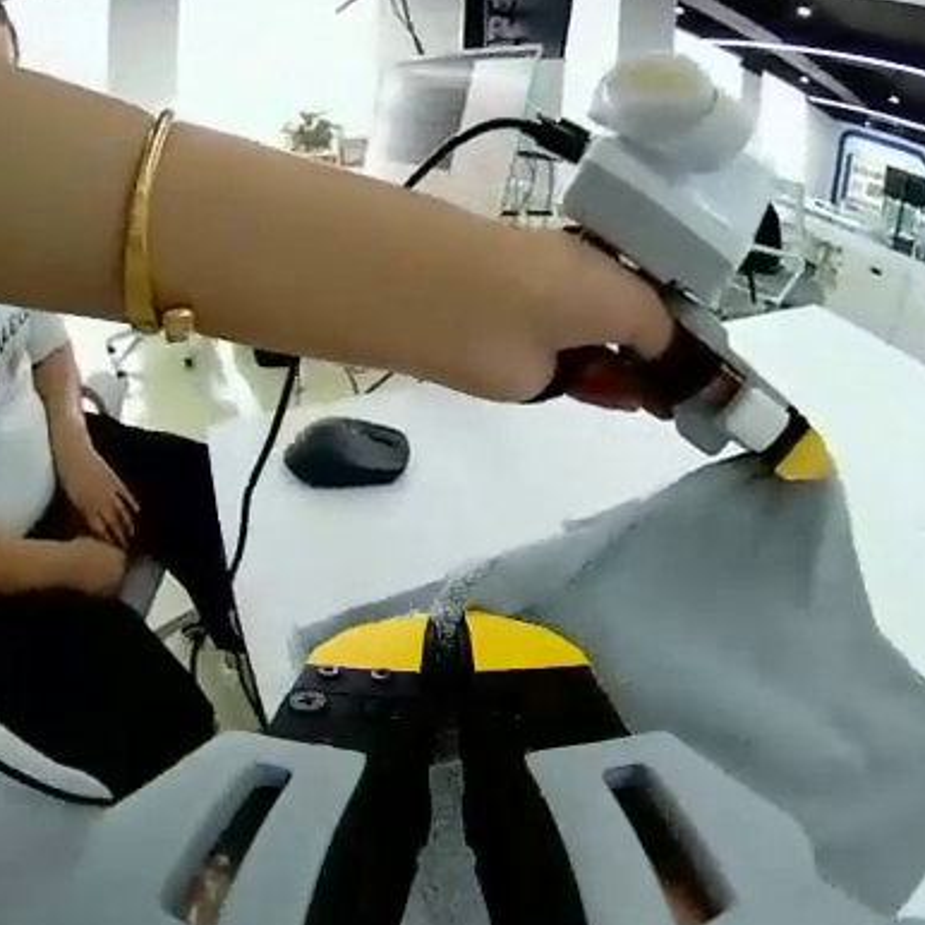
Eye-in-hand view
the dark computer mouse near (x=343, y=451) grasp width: 5.7 centimetres
